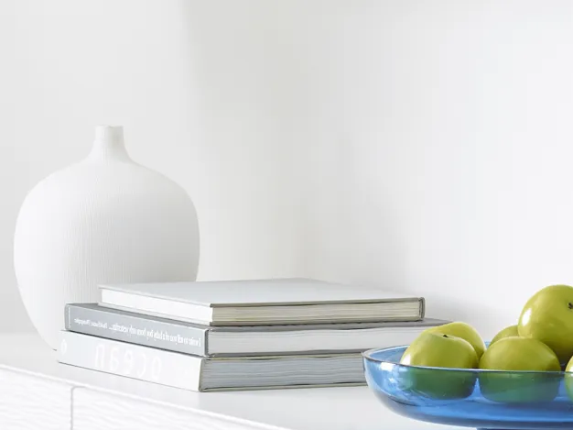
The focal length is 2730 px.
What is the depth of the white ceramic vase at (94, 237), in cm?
289.4
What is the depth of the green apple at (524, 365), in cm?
221.9
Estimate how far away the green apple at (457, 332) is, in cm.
234.2
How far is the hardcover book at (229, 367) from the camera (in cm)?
263.0
